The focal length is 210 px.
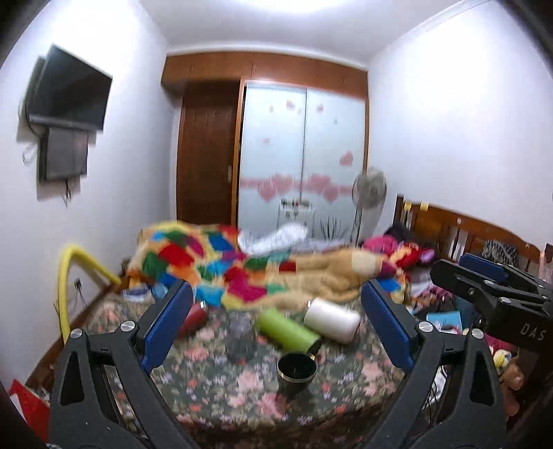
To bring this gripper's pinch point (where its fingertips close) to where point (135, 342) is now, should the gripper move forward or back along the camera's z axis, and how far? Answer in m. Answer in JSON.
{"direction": "back", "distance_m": 0.071}

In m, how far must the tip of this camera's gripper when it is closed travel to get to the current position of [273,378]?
0.371

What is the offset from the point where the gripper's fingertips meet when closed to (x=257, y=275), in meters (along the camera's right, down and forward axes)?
(-0.089, 0.210, 0.822)

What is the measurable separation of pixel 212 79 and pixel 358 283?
2.469 metres

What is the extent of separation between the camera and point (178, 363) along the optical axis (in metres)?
0.361

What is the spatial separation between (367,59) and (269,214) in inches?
92.16

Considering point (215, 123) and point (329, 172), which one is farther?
point (215, 123)

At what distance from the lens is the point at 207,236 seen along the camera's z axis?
1218 millimetres

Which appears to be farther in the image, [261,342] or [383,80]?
[383,80]

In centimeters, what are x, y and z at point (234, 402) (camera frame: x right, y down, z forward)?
(-8.0, 34.3, 29.0)

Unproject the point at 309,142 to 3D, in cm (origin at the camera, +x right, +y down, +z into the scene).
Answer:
(37.0, -90.8, 226.7)

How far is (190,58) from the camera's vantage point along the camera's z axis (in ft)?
5.994

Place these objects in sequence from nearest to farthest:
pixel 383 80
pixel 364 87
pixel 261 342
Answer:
pixel 261 342, pixel 383 80, pixel 364 87

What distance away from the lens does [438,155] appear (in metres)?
1.192

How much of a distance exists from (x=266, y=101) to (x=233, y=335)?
2.350 m

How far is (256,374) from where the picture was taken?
1.197 ft

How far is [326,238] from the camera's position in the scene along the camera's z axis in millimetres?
2519

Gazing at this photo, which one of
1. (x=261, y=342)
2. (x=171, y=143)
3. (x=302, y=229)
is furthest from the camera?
(x=171, y=143)

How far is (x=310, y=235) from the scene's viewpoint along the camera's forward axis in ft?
7.272

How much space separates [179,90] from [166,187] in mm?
1363

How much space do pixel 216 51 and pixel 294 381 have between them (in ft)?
9.436

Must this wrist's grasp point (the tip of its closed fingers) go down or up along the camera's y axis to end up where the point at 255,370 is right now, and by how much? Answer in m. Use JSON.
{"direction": "down", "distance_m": 0.285}

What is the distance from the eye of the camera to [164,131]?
2.333 metres

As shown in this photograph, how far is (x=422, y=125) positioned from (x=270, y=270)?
5.439 ft

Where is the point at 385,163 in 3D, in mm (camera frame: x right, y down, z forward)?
(1148, -624, 1967)

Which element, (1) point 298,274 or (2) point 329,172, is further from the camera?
(2) point 329,172

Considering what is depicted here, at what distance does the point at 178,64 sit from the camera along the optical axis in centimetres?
183.0
